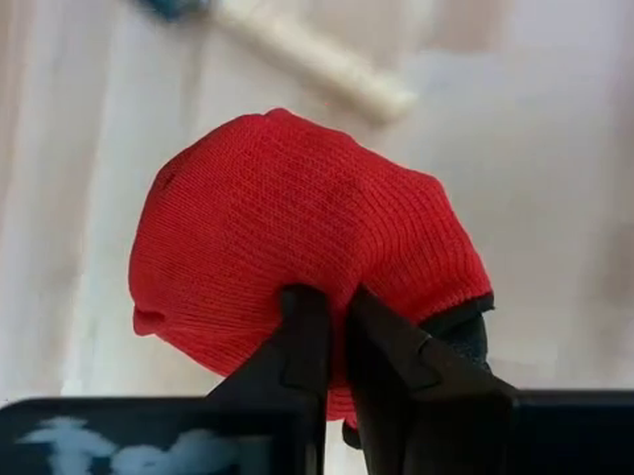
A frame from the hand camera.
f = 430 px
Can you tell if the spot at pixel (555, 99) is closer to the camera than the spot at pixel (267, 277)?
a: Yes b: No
b
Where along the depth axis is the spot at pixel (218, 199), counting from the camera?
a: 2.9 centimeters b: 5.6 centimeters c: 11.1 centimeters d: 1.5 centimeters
c
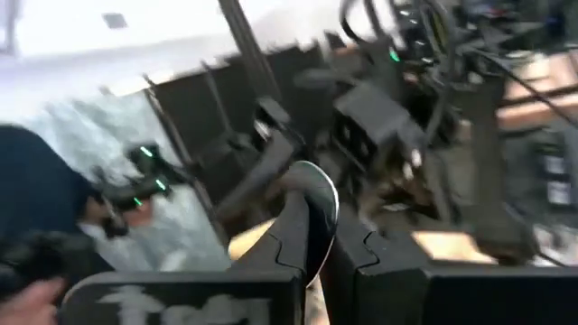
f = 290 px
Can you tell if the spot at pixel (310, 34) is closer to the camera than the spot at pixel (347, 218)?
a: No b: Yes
a
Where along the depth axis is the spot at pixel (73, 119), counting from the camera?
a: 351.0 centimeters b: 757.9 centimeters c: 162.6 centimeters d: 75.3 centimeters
c
